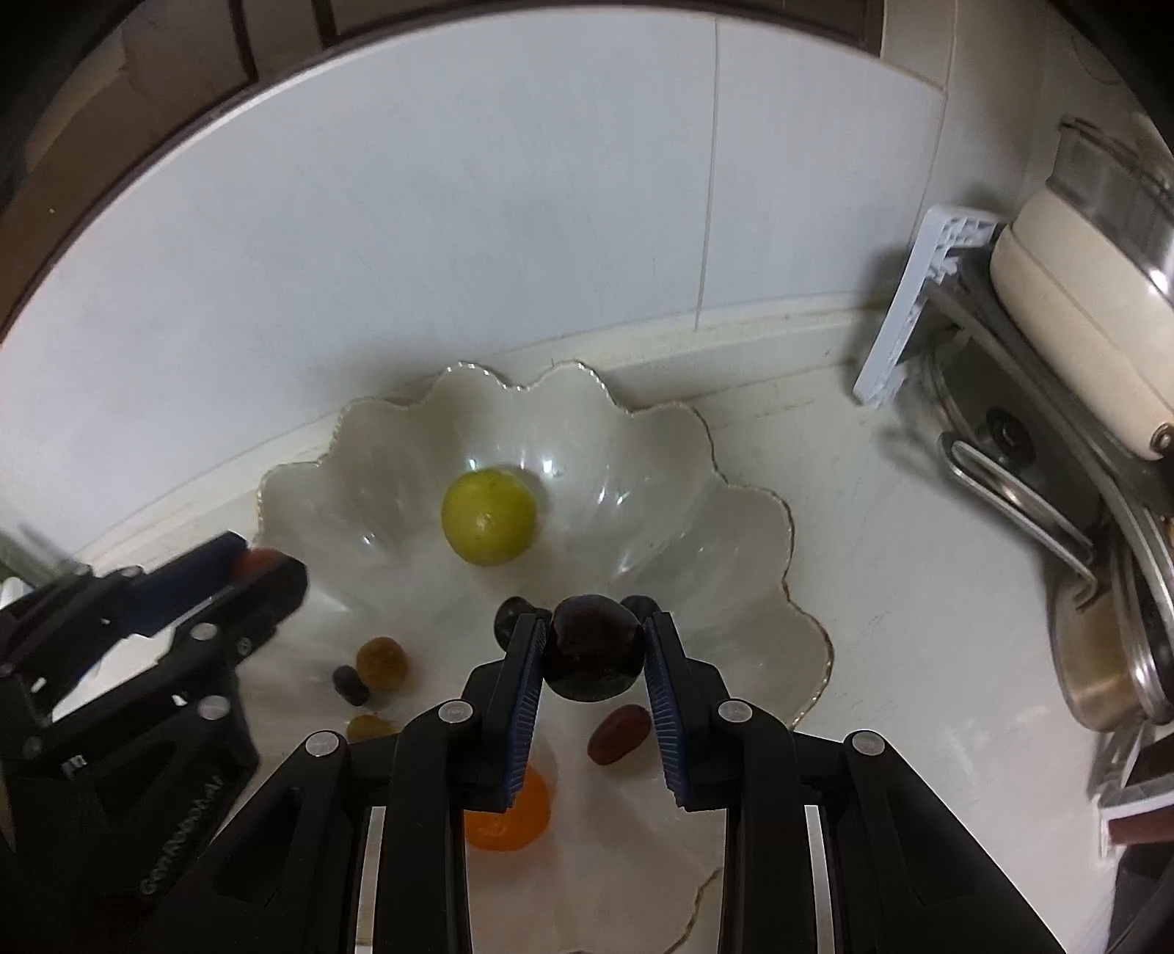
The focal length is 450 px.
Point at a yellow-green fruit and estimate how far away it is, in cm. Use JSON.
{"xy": [486, 511], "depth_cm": 20.9}
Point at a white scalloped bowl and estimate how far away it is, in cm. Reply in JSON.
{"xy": [637, 511], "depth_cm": 22.4}
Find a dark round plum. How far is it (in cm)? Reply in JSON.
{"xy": [593, 657], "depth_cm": 10.7}
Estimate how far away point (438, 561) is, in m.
0.24
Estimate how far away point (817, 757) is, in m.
0.07
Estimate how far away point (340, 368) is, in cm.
21.4
